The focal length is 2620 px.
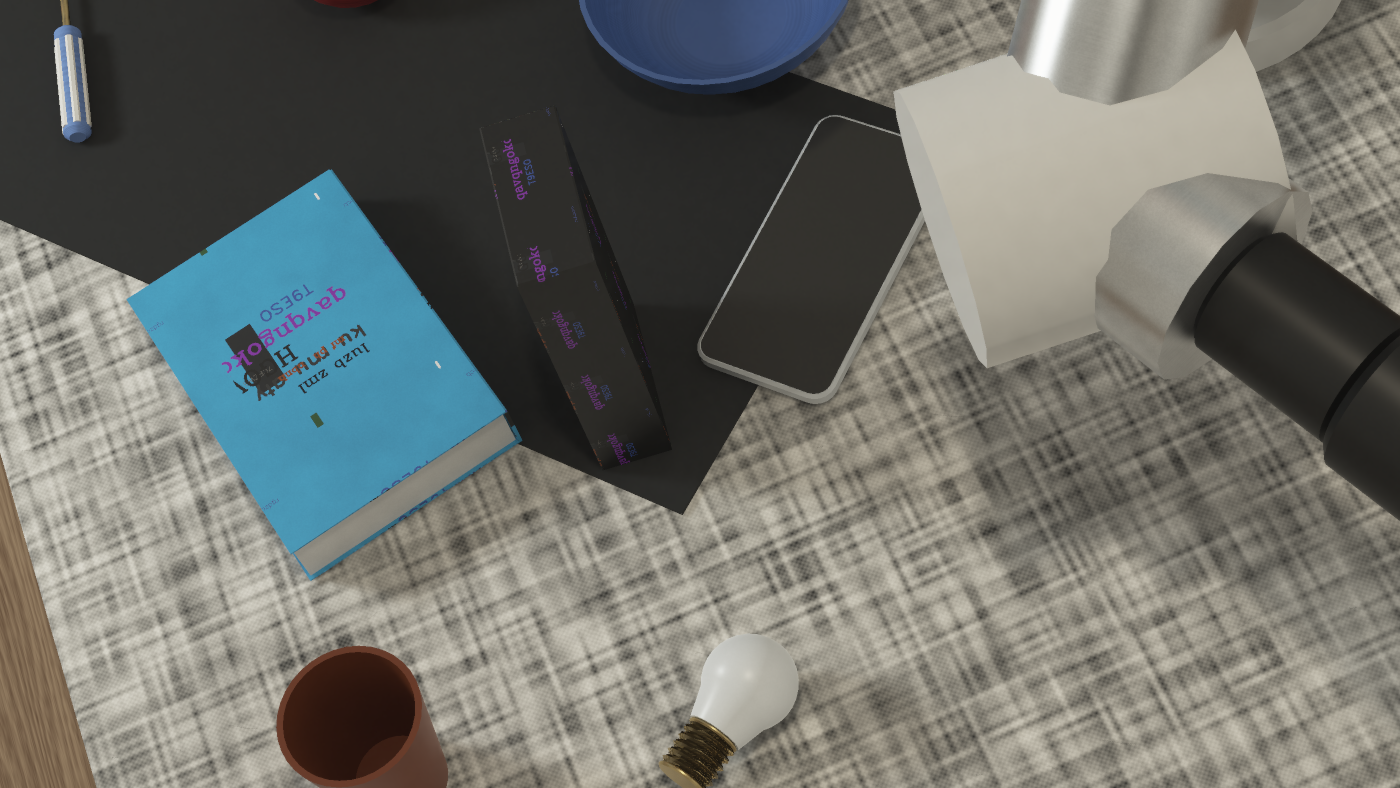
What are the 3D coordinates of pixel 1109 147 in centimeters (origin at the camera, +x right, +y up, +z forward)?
(14.5, 8.7, 92.8)

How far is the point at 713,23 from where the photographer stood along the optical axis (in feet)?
4.487

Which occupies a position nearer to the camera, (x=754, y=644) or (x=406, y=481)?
(x=754, y=644)

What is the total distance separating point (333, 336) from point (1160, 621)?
0.422 m

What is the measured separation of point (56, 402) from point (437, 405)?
8.58 inches

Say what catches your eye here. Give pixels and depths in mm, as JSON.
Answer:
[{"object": "cup", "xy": [359, 724], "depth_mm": 1192}, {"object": "screwdriver", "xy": [72, 79], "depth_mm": 1411}]

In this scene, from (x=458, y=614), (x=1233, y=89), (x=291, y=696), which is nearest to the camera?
(x=1233, y=89)

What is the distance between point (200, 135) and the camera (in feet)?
4.586

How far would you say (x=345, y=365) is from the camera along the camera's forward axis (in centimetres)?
127.5

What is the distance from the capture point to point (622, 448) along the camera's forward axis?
1243 mm

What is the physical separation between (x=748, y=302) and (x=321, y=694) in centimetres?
28.6

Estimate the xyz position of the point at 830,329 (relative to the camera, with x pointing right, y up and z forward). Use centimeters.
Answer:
(6.3, 3.1, 126.3)

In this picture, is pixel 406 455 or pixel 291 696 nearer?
pixel 291 696

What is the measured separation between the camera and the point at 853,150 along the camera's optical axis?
1309 millimetres

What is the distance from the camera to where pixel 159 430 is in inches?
51.82

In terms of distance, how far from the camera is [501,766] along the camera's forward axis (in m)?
1.197

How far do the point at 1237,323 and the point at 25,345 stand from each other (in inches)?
27.16

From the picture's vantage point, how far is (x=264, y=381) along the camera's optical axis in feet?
4.195
